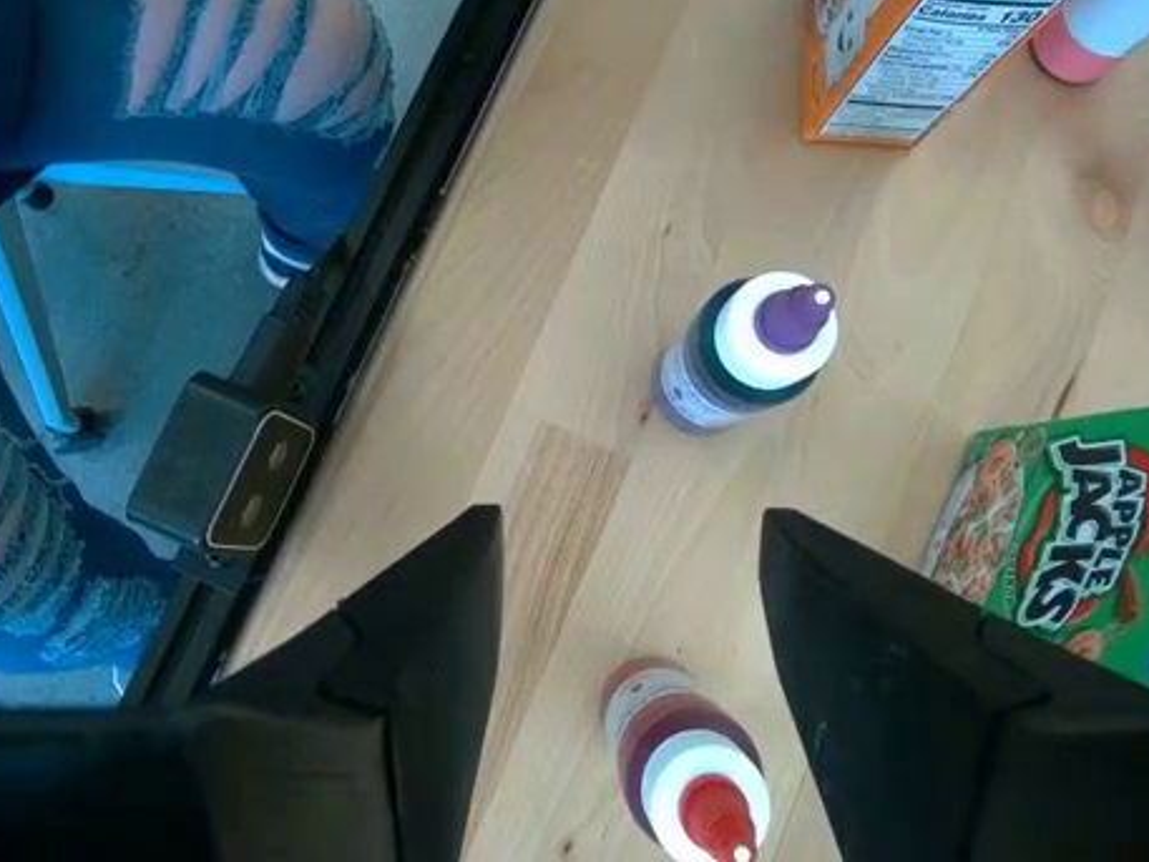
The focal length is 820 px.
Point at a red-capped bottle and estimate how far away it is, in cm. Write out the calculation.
Pixel: (682, 750)
Endpoints: (623, 782), (750, 743)
Span in pixels = √((750 - 623)² + (782 - 743)²) = 133 px
Real span ≈ 3.2 cm
Distance = focal length · real span / span in pixels = 820 · 3.2 / 133 = 19.7 cm
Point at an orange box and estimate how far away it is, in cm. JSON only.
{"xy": [916, 21], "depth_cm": 22.7}
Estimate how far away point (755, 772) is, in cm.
18.3
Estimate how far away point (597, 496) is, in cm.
28.4
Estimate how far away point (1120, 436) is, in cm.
21.8
